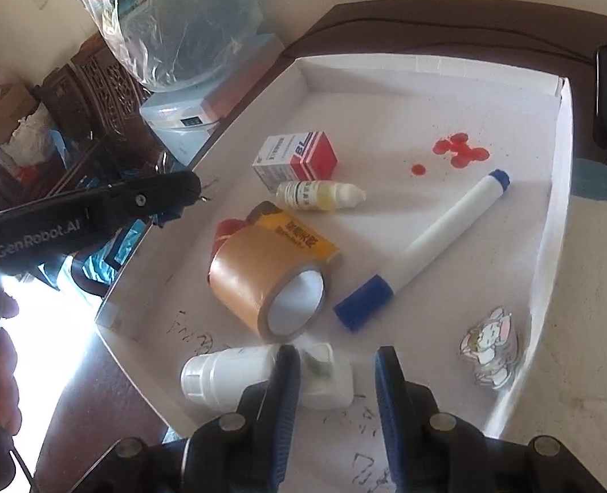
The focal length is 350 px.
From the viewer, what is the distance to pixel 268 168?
245mm

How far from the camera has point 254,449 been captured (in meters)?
0.069

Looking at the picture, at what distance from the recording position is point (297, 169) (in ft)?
0.772

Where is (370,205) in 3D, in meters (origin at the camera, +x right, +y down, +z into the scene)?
(0.044, -0.027, 0.228)

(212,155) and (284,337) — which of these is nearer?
(284,337)

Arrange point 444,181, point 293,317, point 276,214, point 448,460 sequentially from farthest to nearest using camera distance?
point 276,214 → point 444,181 → point 293,317 → point 448,460

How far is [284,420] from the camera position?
0.081m

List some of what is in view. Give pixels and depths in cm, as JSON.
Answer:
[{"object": "cartoon badge", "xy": [491, 342], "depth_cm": 12.9}, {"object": "white bottle", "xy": [226, 377], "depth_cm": 15.8}, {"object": "white charger plug", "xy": [331, 382], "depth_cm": 14.5}]

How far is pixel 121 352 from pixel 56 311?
5.474 feet

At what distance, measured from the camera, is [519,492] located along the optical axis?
5.1cm

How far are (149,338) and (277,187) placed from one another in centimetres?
14.9

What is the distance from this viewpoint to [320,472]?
149 mm

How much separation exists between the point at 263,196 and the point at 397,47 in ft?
0.779

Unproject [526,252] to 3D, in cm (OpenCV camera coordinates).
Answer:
(12.4, 0.2, 16.8)

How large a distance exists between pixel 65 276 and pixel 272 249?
1196mm

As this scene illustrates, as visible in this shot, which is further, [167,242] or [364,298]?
[167,242]

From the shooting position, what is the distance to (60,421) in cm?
23.9

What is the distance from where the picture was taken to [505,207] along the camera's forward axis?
0.188 meters
